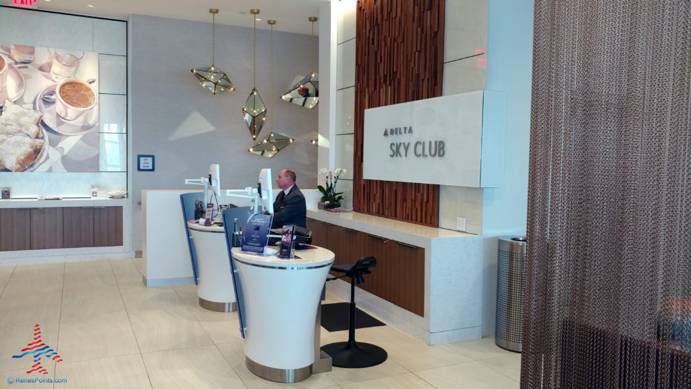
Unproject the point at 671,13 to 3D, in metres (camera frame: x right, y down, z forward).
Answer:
(1.42, -0.79, 2.38)

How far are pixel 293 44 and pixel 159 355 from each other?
21.6ft

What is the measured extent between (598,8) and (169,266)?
577cm

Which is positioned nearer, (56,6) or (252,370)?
(252,370)

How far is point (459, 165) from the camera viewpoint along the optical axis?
514cm

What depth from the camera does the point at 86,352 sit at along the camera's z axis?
4496 millimetres

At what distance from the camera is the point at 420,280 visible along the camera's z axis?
16.3 ft

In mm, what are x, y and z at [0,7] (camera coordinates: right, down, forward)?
(-5178, -2799, 8203)

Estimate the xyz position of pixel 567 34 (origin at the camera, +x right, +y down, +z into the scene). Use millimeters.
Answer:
(1174, -849, 2896)

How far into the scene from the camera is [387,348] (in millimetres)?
4758

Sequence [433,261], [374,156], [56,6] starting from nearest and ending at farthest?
[433,261] < [374,156] < [56,6]

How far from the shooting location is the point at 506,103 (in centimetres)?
498

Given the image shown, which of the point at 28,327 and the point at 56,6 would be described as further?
the point at 56,6

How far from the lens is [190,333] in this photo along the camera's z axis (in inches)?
199

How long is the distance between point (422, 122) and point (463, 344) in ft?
7.36

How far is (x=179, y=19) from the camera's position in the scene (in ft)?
29.0

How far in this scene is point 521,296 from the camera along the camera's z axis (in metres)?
4.73

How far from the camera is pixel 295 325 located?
3.90 meters

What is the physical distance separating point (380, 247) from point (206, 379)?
2277mm

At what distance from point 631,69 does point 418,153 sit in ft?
10.7

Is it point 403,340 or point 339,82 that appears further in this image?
point 339,82

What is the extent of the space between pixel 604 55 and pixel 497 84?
2.29 meters

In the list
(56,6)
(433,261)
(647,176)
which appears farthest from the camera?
(56,6)
